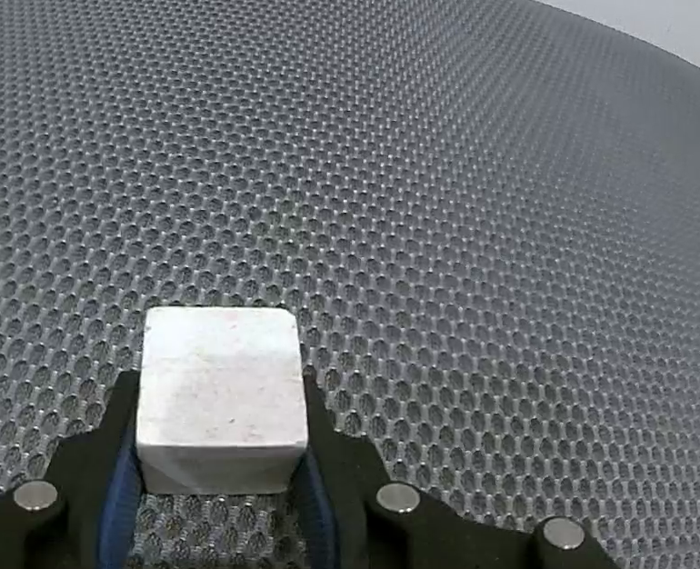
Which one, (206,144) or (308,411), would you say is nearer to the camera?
(308,411)

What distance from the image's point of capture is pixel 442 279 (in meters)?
0.180

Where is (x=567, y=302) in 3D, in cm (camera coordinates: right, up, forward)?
(7.8, -0.7, 18.8)

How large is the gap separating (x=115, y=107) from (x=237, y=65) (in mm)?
59

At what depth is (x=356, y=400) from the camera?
149 millimetres

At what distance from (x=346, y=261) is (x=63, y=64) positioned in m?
0.155

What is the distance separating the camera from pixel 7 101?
0.187 m

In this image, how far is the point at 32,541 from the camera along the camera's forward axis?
0.217 feet

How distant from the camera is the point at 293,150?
20.2 cm

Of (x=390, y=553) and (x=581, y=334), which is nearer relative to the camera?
(x=390, y=553)

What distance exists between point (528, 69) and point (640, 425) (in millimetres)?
199

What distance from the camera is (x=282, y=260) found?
0.173 metres

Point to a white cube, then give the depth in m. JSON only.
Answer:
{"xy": [220, 394], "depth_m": 0.111}

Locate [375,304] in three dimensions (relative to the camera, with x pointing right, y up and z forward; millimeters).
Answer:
(8, -6, 170)

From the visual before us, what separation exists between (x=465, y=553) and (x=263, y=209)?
5.22 inches

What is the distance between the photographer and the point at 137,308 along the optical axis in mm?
149

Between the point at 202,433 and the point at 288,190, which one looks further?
the point at 288,190

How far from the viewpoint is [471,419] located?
15.5 centimetres
